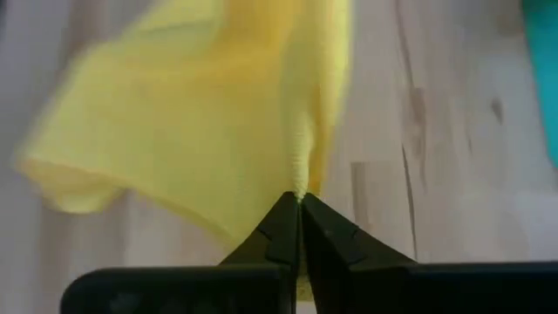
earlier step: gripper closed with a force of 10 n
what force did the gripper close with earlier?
10 n
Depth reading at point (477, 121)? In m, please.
0.236
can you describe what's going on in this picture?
a dark gripper is at the bottom of the view, right by a piece of yellow cloth that looks lifted or bunched up. behind it is a light wooden surface with visible grain and a few knots. part of something teal pokes in at the top right.
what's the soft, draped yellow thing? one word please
cloth
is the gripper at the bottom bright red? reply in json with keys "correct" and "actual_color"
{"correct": false, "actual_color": "black"}
